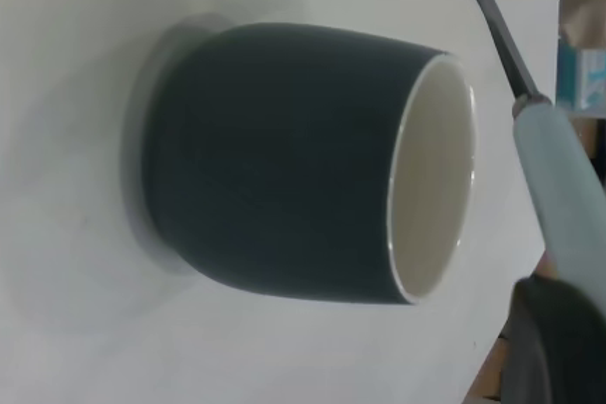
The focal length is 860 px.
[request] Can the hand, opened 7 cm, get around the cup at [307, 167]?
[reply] Nope.
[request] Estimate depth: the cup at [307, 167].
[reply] 9.9 in.
